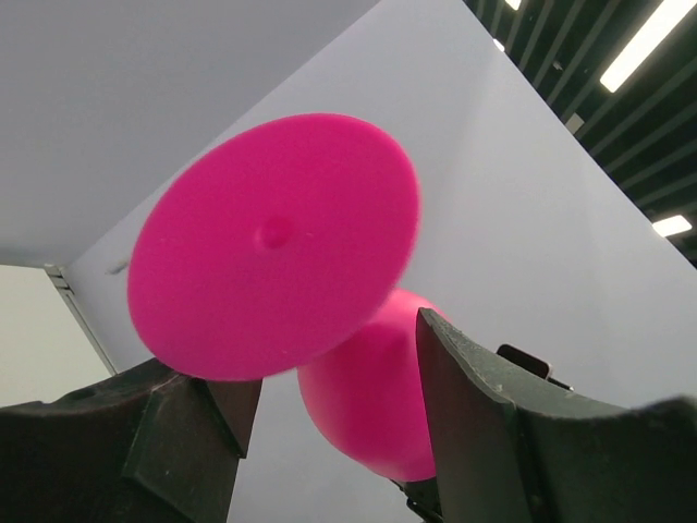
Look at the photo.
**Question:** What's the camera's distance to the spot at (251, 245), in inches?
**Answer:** about 3.7 in

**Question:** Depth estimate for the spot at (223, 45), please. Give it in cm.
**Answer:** about 67.3 cm

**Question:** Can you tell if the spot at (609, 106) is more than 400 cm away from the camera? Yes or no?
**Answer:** no

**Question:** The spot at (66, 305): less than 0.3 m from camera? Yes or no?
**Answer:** no

